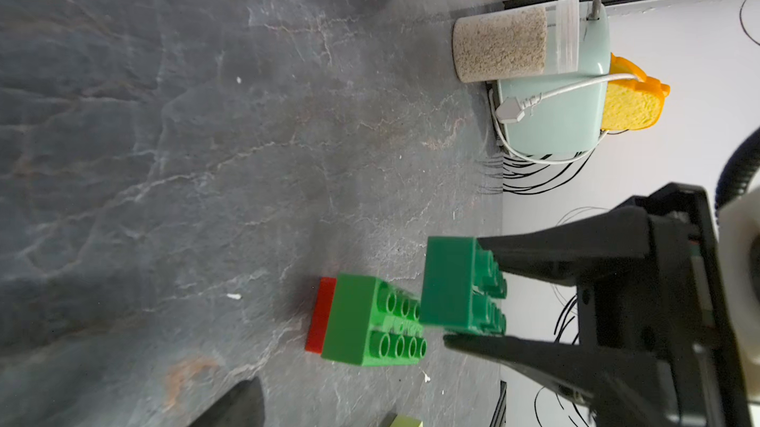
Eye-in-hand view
how much to nudge the hand left or right for the green brick seen at (374, 328)
Answer in centimeters.
That's 2 cm to the left.
How much farther forward along the gripper's axis is the green brick seen at (374, 328) than the fingertips in centimeters?
Roughly 4 cm ahead of the tips.
